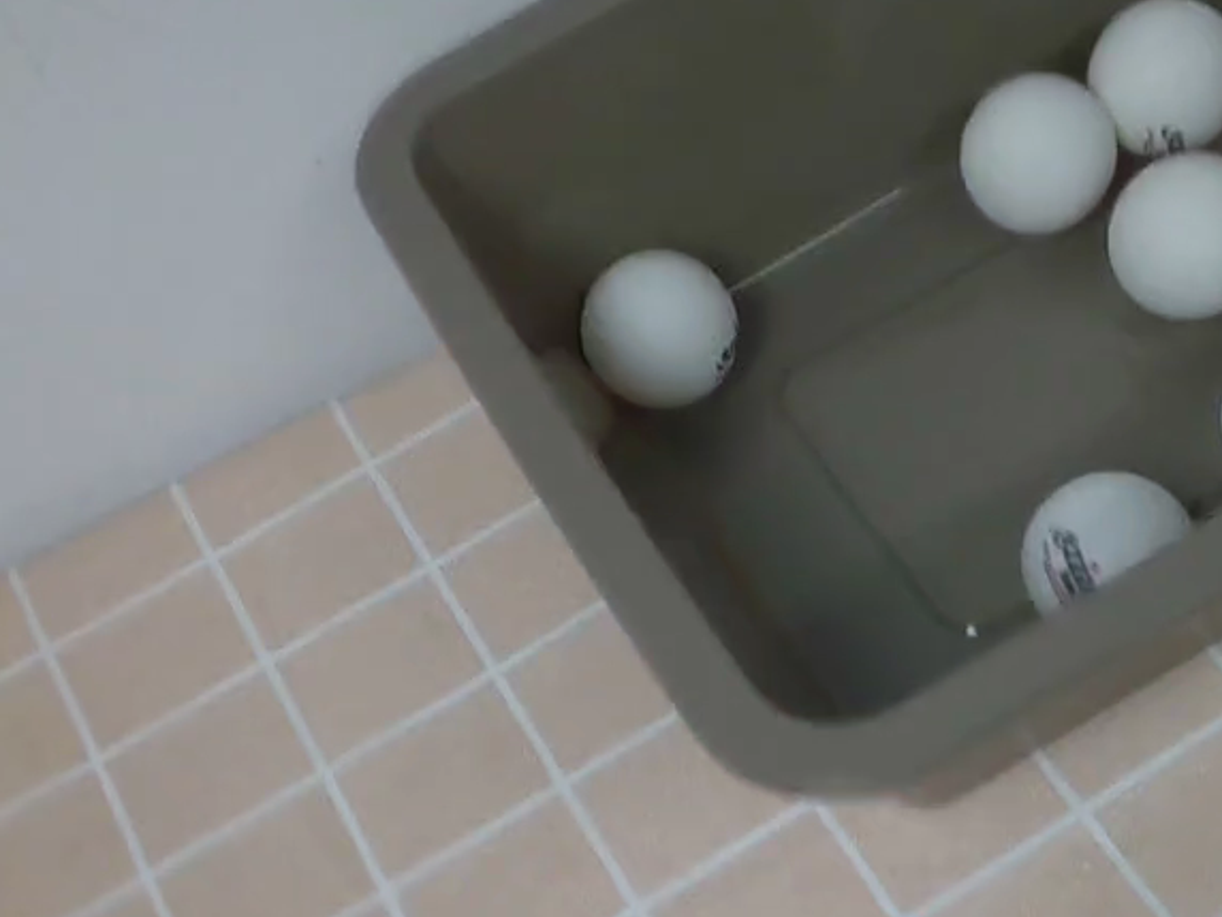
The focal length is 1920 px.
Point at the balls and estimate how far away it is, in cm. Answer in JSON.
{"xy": [1188, 236], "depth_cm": 46.4}
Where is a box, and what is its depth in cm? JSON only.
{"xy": [804, 734], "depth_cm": 34.3}
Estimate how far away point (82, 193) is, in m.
0.45
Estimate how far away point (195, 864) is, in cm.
45.6
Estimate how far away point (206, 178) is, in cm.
46.2
